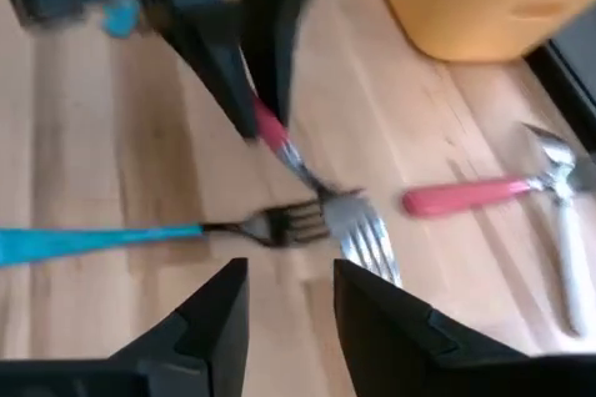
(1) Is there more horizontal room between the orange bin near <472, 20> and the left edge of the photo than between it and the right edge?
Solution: Yes.
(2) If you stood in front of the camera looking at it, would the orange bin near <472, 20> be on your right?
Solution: No.
